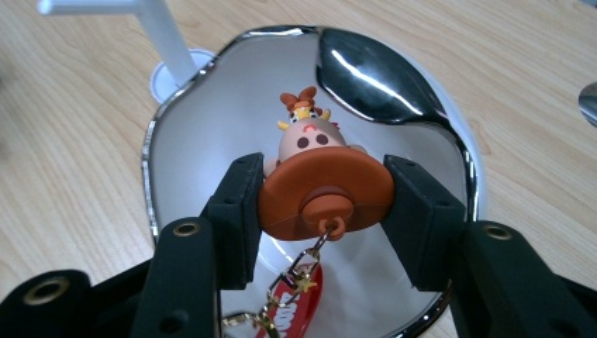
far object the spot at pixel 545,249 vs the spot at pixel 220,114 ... spot at pixel 545,249
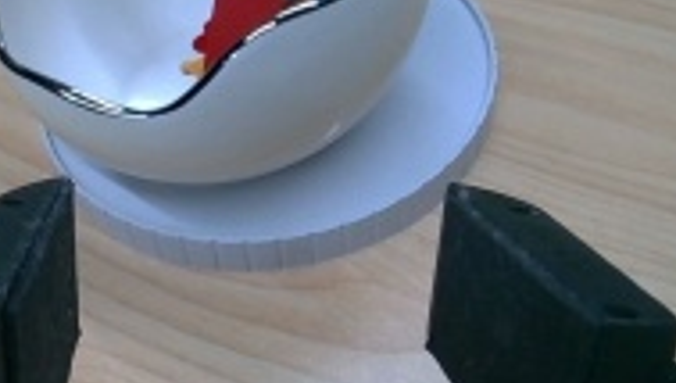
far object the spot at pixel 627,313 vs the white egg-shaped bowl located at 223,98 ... white egg-shaped bowl located at 223,98
